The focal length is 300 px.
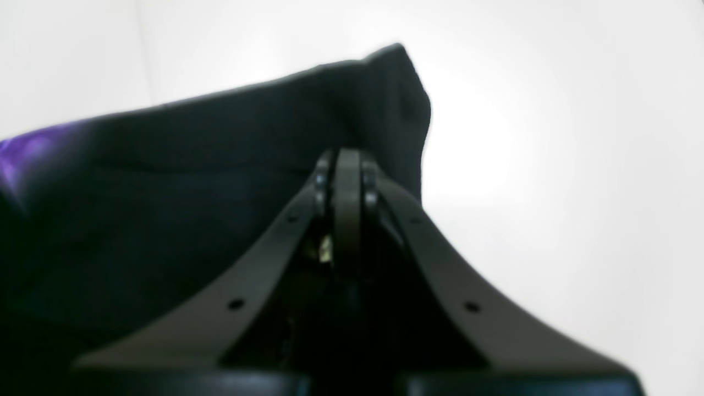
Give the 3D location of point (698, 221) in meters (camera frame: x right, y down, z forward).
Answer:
(0.229, 0.016, 0.195)

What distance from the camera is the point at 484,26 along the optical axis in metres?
0.200

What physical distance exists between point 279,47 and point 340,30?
40 millimetres

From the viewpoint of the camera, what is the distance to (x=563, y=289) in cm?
20.0

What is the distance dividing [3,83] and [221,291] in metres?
0.232

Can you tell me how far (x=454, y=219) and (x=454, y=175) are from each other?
29mm

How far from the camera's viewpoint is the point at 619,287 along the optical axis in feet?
0.658

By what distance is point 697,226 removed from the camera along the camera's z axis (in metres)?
0.195

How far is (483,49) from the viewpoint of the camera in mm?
199

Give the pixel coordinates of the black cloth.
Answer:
(192,165)

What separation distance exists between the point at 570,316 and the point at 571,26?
0.641 ft

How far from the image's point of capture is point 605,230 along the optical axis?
20.0 cm

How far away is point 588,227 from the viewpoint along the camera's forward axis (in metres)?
0.200

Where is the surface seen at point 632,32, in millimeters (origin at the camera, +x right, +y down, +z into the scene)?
(191, -113, 203)

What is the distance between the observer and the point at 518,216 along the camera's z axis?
20.0 centimetres
